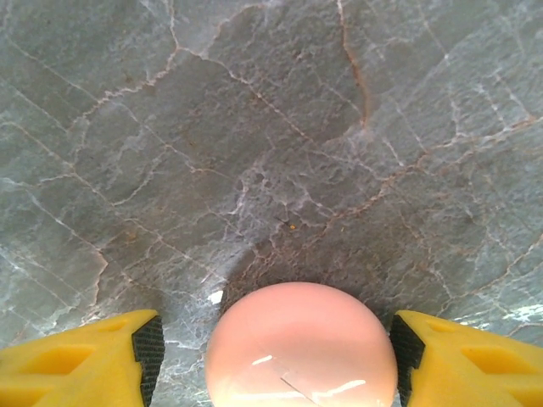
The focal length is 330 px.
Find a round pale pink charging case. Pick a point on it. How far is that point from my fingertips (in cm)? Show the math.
Where the fingertips would meet: at (276, 325), depth ≈ 9.3 cm
Round pale pink charging case: at (294, 343), depth ≈ 7.6 cm
Ahead = object depth − fingertip depth = 7.6 − 9.3 = -1.7 cm
Right of the fingertips ≈ 0.4 cm
Down from the fingertips ≈ -0.2 cm
Total distance = √(ahead² + right² + down²) = √((-1.7)² + 0.4² + (-0.2)²) = 1.8 cm
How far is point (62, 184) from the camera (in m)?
0.083
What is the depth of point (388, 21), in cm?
6.6
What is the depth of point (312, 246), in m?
0.086
